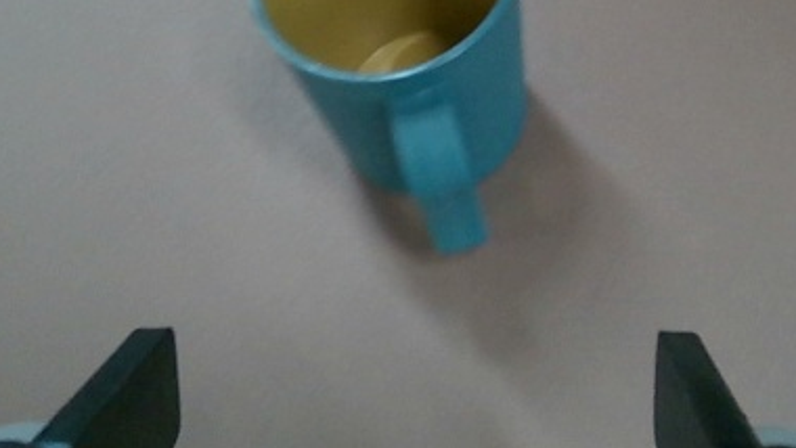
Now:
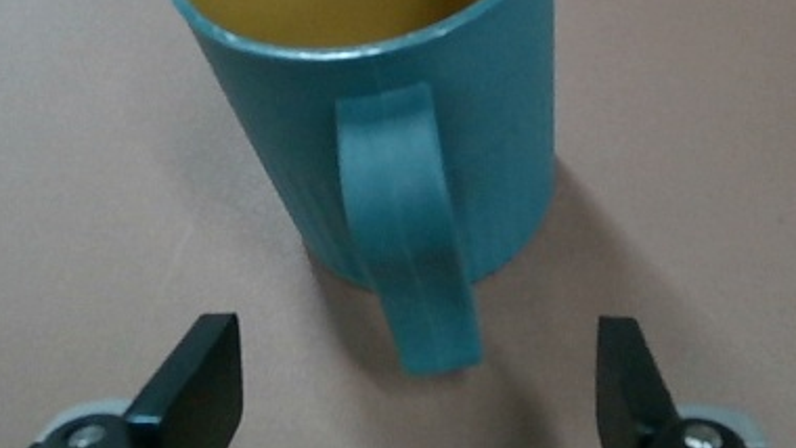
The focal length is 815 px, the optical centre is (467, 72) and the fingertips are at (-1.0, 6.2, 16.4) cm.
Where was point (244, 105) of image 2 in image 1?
[313, 97]
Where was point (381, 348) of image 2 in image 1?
[419, 236]
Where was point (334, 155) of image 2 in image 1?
[387, 133]
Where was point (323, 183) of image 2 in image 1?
[375, 144]
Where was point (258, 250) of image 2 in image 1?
[318, 173]
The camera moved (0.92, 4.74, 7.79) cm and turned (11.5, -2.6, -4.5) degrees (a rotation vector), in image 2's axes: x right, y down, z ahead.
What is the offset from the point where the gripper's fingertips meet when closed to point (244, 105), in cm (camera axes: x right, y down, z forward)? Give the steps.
Match in image 1: (313, 97)
Lens distortion: small
Corrected for the turn = (313, 97) rotated by (-11.5, 2.6, 4.5) degrees = (340, 252)
Parallax in y = 252 - 105 = 147 px
Pixels from centre = 252 - 72 = 180 px
Depth = (focal length × move down - pixels from centre × move ahead) / parallax = (815 × 4.74 - 180 × 7.79) / 147 = (3863.1 - 1402.2) / 147 = 2460.9 / 147 = 16.7 cm
Right of the camera = (x - centre x) × depth / focal length = (244 - 467) × 16.7 / 815 = -4.6 cm
Down from the camera = (y - centre y) × depth / focal length = (105 - 72) × 16.7 / 815 = 0.7 cm
From the fingertips = (right, down, depth) - fingertips = (-4.6, 0.7, 16.7) - (-1.0, 6.2, 16.4) = (-3.6, -5.5, 0.3) cm
If I closed now, would that point be between the fingertips? no
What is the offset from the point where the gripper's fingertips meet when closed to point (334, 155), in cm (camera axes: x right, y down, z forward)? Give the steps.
Match in image 1: (387, 133)
Lens distortion: small
Corrected for the turn = (387, 133) rotated by (-11.5, 2.6, 4.5) degrees = (411, 296)
Parallax in y = 296 - 155 = 141 px
Pixels from centre = 296 - 72 = 224 px
Depth = (focal length × move down - pixels from centre × move ahead) / parallax = (815 × 4.74 - 224 × 7.79) / 141 = (3863.1 - 1744.96) / 141 = 2118.14 / 141 = 15.0 cm
Right of the camera = (x - centre x) × depth / focal length = (334 - 467) × 15.0 / 815 = -2.4 cm
Down from the camera = (y - centre y) × depth / focal length = (155 - 72) × 15.0 / 815 = 1.5 cm
From the fingertips = (right, down, depth) - fingertips = (-2.4, 1.5, 15.0) - (-1.0, 6.2, 16.4) = (-1.4, -4.7, -1.4) cm
If I closed now, would that point be between the fingertips? no
